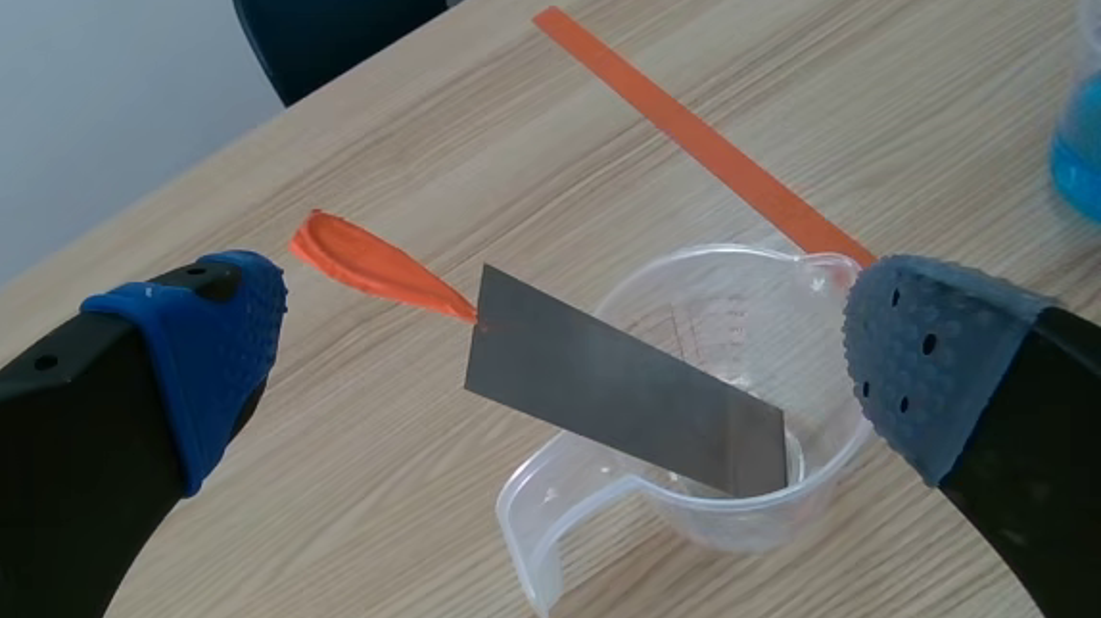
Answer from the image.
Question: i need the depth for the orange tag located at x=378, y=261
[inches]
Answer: 8.7

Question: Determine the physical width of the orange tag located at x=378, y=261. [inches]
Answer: 0.6

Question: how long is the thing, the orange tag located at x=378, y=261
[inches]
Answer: 2.2

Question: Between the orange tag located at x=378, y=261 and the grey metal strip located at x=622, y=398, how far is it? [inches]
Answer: 3.7

